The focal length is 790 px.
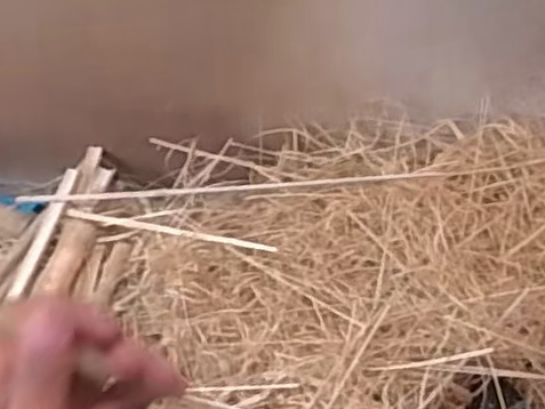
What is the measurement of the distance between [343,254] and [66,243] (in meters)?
0.387

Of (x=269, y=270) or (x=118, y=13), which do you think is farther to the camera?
(x=118, y=13)

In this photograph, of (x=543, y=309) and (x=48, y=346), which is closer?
(x=48, y=346)

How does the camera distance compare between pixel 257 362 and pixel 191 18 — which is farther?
pixel 191 18

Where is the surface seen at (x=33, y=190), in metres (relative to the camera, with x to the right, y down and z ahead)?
(-0.381, -0.021, 1.270)

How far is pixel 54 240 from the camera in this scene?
1.083 m

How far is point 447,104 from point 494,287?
264mm

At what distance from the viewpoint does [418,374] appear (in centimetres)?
79.0

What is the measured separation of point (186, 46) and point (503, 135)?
0.419 metres

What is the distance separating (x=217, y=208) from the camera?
3.432 feet

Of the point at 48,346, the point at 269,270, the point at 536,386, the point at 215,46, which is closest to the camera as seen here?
the point at 48,346

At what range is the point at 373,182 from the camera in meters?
0.984

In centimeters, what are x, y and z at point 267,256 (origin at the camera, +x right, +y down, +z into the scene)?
(-0.5, 6.3, 93.5)

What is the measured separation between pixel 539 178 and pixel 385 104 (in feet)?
0.707

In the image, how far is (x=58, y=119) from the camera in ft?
3.771

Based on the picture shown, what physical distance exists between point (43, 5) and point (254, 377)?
0.546m

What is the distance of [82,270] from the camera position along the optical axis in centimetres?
104.1

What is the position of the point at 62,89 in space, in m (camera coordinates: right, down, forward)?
(-0.291, -0.158, 1.112)

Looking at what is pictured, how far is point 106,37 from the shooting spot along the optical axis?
1.051 metres

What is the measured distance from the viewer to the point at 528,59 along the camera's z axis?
95.5 cm

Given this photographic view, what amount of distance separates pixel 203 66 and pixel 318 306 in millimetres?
364

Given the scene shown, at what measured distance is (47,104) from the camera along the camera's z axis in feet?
3.730

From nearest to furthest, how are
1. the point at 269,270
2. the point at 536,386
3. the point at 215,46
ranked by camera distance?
1. the point at 536,386
2. the point at 269,270
3. the point at 215,46
